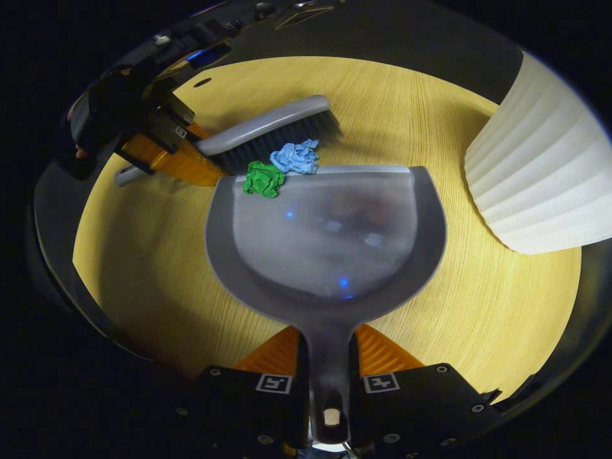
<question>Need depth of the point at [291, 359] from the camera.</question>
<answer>3.5 inches.</answer>
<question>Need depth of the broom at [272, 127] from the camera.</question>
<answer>6.1 inches.</answer>
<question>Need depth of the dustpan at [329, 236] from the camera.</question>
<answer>6.9 inches.</answer>
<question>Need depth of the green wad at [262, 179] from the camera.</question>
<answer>7.1 inches.</answer>
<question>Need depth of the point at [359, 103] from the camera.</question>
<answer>9.0 inches.</answer>
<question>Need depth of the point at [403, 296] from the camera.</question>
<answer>4.9 inches.</answer>
